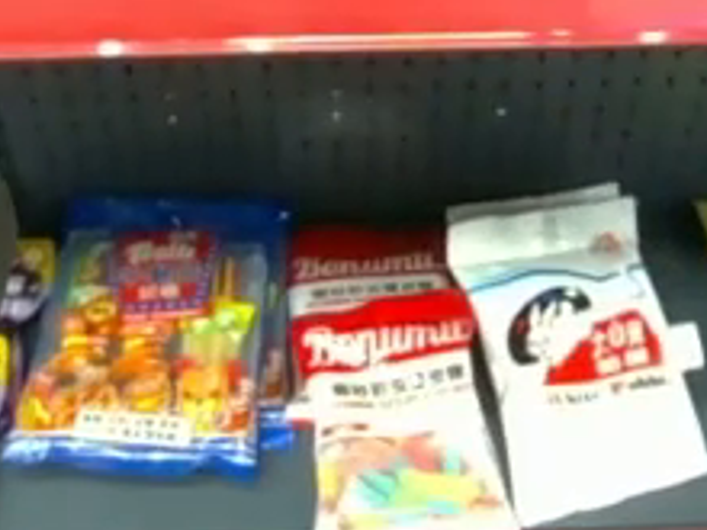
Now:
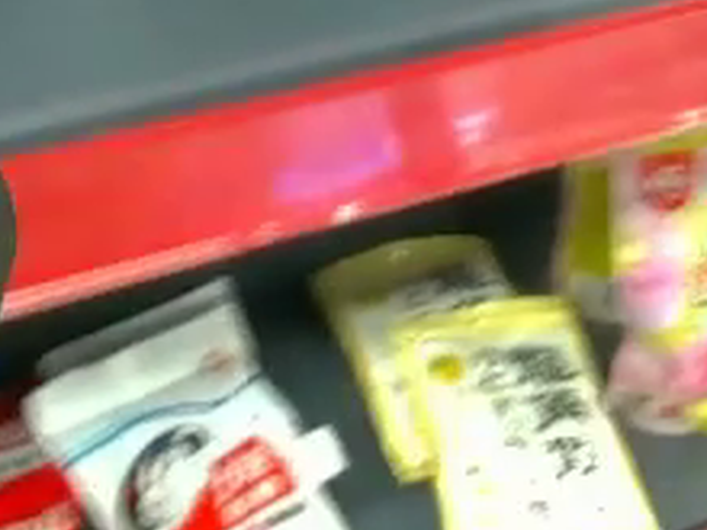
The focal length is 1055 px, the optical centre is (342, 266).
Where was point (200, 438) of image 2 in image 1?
[586, 301]
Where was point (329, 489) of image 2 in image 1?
[686, 378]
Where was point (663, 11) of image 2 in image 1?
out of view
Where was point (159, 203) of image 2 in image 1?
out of view
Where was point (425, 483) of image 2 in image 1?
out of view
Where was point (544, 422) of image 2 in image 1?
out of view
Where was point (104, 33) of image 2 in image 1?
out of view
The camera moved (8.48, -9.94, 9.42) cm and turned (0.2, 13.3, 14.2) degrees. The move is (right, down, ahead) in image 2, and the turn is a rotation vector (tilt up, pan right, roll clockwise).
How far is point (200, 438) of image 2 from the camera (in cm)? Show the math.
In image 1: (586, 301)
Lens distortion: small
Without the rotation = (586, 301) rotated by (-0.2, -13.3, -14.2) degrees = (341, 274)
Parallax in y = 274 - 438 = -164 px
Pixels from centre = 274 - 266 = 8 px
Depth = (focal length * move down - pixels from centre * move ahead) / parallax = (1055 * (-9.94) - 8 * 9.42) / (-164) = (-10486.7 - 75.36) / (-164) = -10562.06 / (-164) = 64.4 cm
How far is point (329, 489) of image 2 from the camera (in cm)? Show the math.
In image 1: (686, 378)
Lens distortion: small
Without the rotation = (686, 378) rotated by (-0.2, -13.3, -14.2) degrees = (449, 322)
Parallax in y = 322 - 489 = -167 px
Pixels from centre = 322 - 266 = 56 px
Depth = (focal length * move down - pixels from centre * move ahead) / parallax = (1055 * (-9.94) - 56 * 9.42) / (-167) = (-10486.7 - 527.52) / (-167) = -11014.22 / (-167) = 66.0 cm
